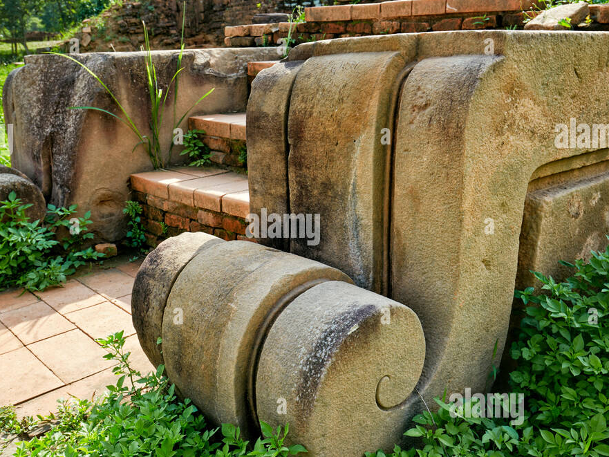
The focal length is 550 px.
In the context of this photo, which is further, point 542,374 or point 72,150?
point 72,150

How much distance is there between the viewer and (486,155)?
1652 mm

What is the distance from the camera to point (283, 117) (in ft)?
6.71

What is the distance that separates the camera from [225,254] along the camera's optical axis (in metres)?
1.88

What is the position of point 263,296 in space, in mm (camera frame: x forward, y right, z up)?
(1611, -122, -199)

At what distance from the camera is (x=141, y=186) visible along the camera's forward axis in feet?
12.8

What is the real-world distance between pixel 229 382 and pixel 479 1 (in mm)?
3295

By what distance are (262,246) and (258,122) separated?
1.68 feet

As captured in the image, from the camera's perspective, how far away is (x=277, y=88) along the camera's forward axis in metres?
2.07

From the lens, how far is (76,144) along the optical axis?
3696mm

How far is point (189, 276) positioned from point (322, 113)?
71 centimetres

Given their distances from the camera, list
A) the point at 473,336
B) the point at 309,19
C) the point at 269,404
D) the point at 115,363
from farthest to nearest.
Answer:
1. the point at 309,19
2. the point at 115,363
3. the point at 473,336
4. the point at 269,404

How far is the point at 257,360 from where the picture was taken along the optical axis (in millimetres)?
1597

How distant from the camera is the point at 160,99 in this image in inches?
160

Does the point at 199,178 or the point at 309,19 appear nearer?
the point at 199,178

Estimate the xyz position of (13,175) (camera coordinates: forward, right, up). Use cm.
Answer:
(361, -192, 35)

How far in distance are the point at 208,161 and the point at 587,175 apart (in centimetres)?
276

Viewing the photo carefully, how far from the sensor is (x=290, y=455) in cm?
146

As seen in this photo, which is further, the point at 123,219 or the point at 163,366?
the point at 123,219

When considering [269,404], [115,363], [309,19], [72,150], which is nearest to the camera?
[269,404]

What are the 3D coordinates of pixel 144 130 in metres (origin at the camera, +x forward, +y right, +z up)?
(4.04, -1.17, 0.71)

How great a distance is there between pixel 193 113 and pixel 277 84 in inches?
93.5

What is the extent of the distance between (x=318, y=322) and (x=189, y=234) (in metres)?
0.87
